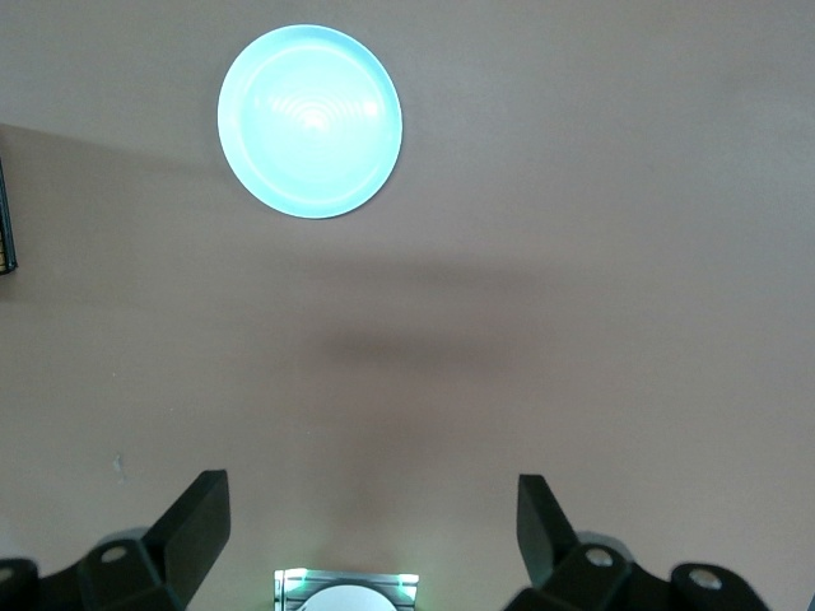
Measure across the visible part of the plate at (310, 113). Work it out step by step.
True size ≈ 18.5 cm
Opposite edges: (218, 121), (401, 121)
Size in pixels = 401 - 218 = 183 px
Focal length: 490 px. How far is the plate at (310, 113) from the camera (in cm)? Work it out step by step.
Depth = focal length * true size / size in pixels = 490 * 18.5 / 183 = 49.5 cm
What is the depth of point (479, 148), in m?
0.522
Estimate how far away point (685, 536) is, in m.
0.672
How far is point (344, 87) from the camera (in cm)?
49.7
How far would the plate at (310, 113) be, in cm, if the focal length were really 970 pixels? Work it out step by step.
Depth = focal length * true size / size in pixels = 970 * 18.5 / 183 = 98.1 cm
